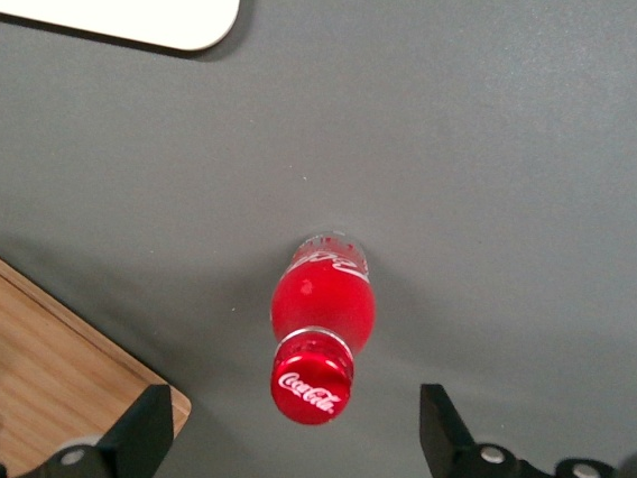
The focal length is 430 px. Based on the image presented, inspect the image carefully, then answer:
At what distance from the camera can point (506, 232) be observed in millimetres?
311

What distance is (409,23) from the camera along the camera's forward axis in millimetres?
289

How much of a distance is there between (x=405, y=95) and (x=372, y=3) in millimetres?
64

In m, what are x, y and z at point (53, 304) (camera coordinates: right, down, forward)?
(-0.201, 0.050, 0.324)

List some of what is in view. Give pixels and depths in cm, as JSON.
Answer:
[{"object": "cap", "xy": [312, 393], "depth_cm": 14.0}]

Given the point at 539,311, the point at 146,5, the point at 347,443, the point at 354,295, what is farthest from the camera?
the point at 347,443

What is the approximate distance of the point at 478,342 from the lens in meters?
0.326

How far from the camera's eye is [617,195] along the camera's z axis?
0.304 metres

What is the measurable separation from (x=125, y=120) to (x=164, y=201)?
6.3 cm

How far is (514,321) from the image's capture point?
322 mm

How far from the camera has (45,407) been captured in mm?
244

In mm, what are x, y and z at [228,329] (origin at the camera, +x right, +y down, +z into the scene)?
(-70, 70, 332)

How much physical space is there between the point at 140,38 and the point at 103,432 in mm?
255

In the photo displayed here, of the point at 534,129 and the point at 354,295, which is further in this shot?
the point at 534,129

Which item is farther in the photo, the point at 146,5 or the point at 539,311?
the point at 539,311

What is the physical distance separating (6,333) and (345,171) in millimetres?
245

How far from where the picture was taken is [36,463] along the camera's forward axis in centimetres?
21.5

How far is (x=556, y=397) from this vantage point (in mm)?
332
